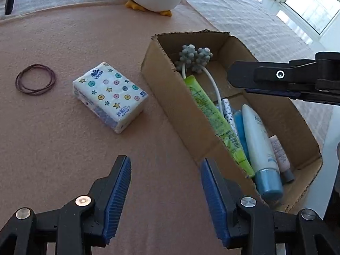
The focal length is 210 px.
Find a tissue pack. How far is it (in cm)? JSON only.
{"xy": [110, 95], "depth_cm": 22.2}
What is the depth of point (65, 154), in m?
0.193
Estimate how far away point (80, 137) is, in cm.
21.0
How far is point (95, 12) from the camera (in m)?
0.352
